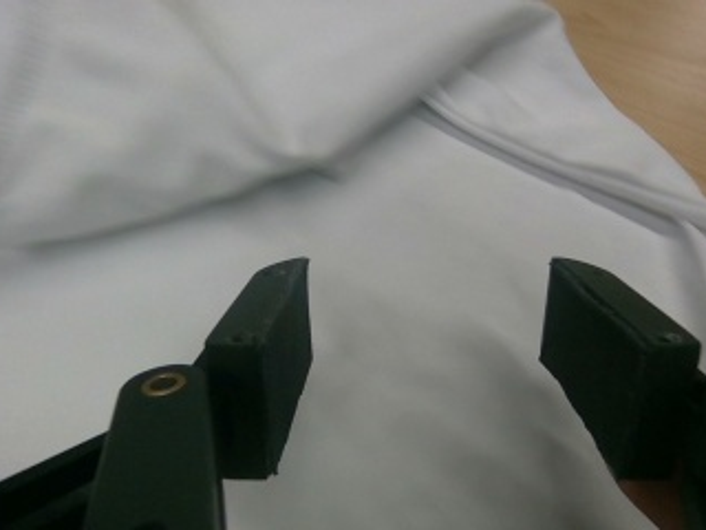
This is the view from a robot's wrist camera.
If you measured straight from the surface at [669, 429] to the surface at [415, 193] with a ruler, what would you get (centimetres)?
8.8 cm.
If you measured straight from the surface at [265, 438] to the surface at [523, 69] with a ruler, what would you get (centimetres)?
15.8 cm.
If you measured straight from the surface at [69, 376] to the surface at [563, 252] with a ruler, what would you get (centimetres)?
12.4 cm.
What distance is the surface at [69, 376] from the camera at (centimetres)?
11.5 cm.
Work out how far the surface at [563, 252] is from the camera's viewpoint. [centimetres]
12.2 cm.
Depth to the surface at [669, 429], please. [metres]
0.065 m.
